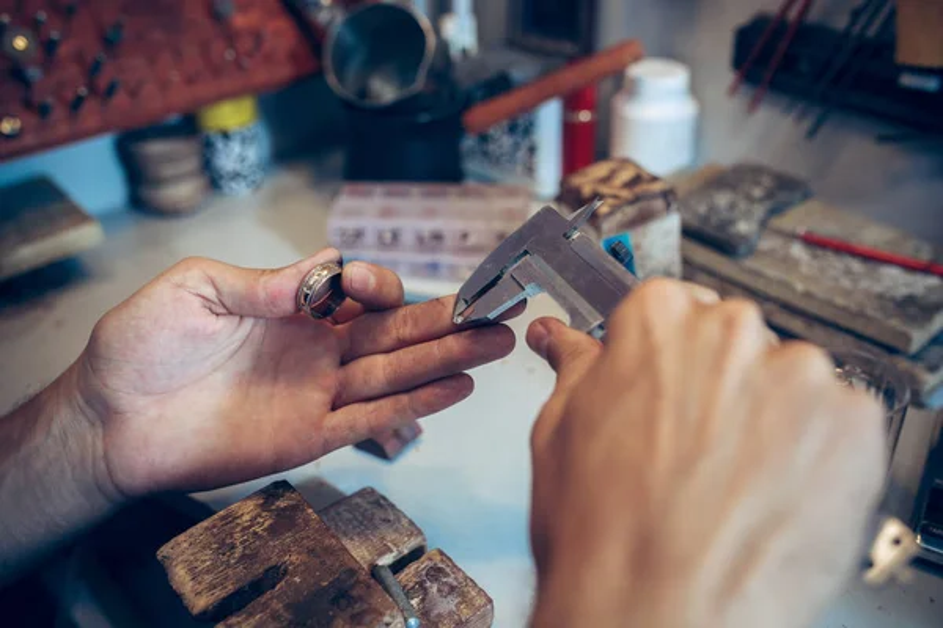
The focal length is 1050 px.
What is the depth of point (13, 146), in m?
0.88
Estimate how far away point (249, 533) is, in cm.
62.1
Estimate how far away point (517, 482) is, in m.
0.72
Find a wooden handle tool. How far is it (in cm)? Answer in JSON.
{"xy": [552, 87], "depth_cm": 92.8}
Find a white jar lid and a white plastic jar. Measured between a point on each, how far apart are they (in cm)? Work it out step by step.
White jar lid: pixel (657, 77), depth ≈ 93.2 cm
White plastic jar: pixel (656, 116), depth ≈ 94.7 cm
Offset across the image ≈ 3.2 cm
Depth offset = 94.7 − 93.2 = 1.5 cm
Straight-line distance = √(offset across the image² + depth offset²) = √(3.2² + 1.5²) = 3.5 cm
